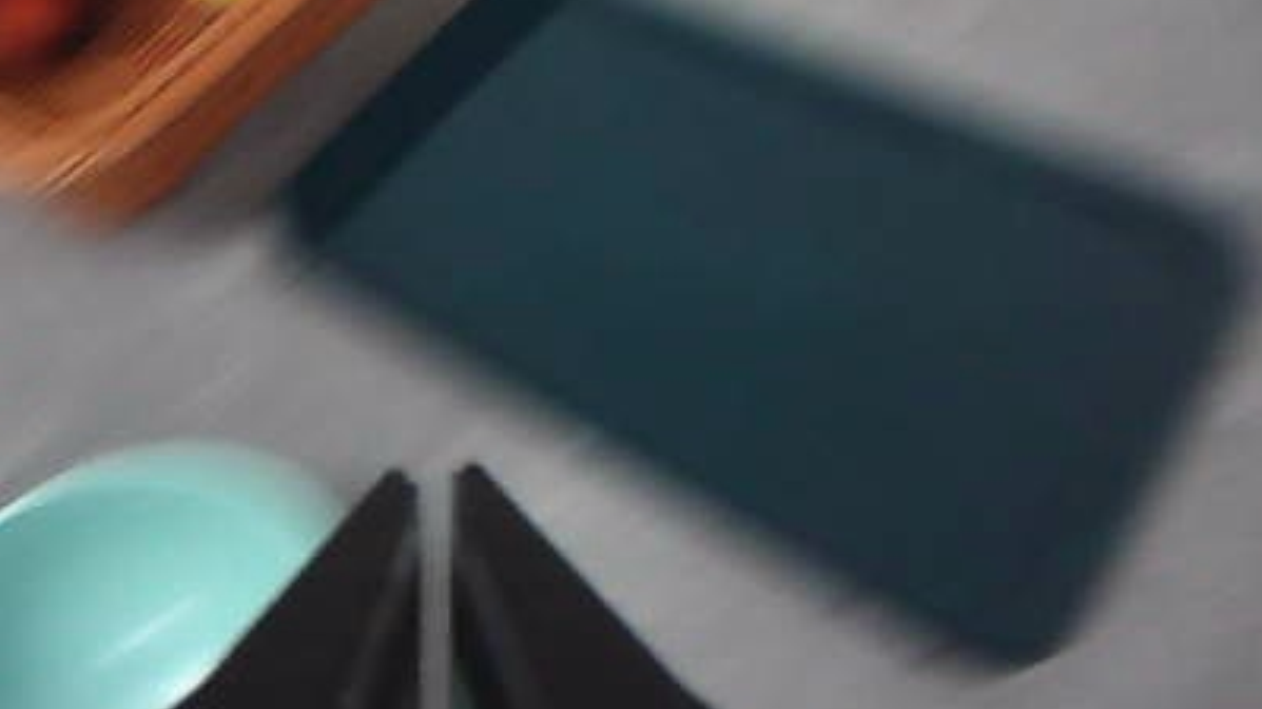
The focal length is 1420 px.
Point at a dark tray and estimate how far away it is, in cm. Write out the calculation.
Pixel: (782, 276)
Edges: (431, 45), (1153, 478)
Size in pixels = √((1153 − 431)² + (478 − 45)²) = 842 px
Real size ≈ 26.3 cm
Distance = focal length × real size / size in pixels = 1420 × 26.3 / 842 = 44.4 cm
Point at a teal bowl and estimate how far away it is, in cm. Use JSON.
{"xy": [26, 688], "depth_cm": 36.4}
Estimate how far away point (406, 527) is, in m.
0.110
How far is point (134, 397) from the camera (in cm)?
43.1
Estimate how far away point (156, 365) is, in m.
0.437
